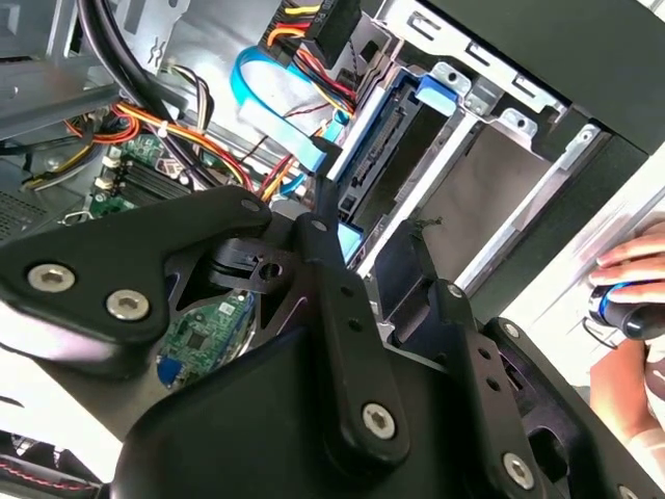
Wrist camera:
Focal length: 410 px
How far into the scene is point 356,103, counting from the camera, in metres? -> 0.232 m
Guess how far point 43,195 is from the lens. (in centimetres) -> 33.4 cm
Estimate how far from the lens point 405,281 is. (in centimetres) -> 13.5 cm
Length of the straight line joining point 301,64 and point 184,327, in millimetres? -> 304 mm
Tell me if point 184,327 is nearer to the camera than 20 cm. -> No
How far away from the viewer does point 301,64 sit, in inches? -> 7.8 in
